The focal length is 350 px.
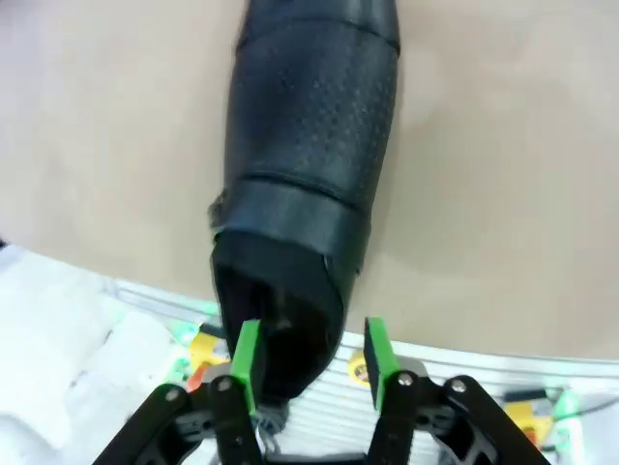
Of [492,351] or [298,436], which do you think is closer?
[492,351]

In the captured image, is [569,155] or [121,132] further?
[121,132]

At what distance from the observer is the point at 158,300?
0.556m

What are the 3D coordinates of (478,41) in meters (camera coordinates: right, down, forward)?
(0.090, -0.104, 0.149)

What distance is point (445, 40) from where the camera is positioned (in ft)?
0.507

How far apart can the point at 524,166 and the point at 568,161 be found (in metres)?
0.030

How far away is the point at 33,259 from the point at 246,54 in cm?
166.9

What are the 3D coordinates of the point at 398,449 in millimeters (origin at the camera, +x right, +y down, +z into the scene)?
(22, 52, 73)

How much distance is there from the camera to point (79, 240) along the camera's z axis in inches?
12.91

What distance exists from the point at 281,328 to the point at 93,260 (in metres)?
0.289

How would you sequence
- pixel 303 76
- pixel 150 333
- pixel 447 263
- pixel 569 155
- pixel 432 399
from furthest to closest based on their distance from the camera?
pixel 150 333 > pixel 447 263 > pixel 569 155 > pixel 303 76 > pixel 432 399

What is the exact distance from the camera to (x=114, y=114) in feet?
0.772

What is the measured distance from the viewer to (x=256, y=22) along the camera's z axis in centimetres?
14.9

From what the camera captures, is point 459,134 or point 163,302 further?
point 163,302

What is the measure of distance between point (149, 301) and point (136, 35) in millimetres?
474

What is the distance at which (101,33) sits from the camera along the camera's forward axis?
0.202 m

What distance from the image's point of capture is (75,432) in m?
0.365

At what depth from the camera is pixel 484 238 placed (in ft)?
0.670

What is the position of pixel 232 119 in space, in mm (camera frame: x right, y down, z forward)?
(-36, -57, 158)

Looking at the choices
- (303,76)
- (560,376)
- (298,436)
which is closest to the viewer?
(303,76)

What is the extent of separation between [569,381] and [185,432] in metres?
0.546

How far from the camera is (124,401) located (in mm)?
450

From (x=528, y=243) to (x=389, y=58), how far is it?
145 mm
